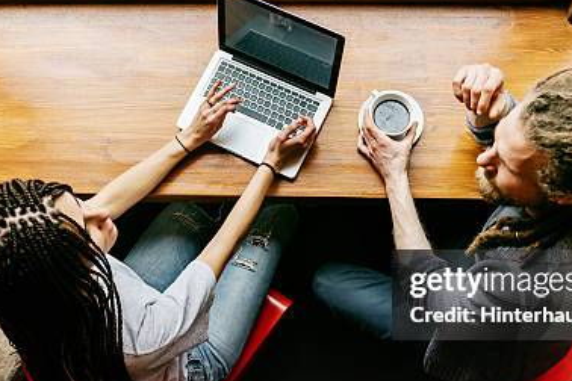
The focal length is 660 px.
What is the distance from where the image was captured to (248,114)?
5.21 ft

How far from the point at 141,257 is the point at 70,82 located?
1.56ft

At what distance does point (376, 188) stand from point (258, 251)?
0.37m

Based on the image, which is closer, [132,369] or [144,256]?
[132,369]

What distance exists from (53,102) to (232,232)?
22.5 inches

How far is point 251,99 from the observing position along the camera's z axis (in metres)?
1.59

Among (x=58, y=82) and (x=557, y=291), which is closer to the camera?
(x=557, y=291)

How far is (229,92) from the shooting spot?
1.57m

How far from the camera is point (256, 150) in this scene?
1.55 metres

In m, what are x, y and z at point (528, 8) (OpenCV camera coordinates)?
(0.63, -0.47, 1.68)

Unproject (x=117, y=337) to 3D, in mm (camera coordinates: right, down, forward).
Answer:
(-316, 277, 1241)

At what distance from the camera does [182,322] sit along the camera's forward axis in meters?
1.33

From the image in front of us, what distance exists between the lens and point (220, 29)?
159 cm

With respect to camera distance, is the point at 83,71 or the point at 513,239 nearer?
the point at 513,239

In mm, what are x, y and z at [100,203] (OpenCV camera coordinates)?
(-413, 29, 1478)

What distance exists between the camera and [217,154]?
1.56 meters

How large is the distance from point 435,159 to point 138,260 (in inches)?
30.9

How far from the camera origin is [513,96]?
157 centimetres

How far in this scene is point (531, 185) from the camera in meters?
1.26

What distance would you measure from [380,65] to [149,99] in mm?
582

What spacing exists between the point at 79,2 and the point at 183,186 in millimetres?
625
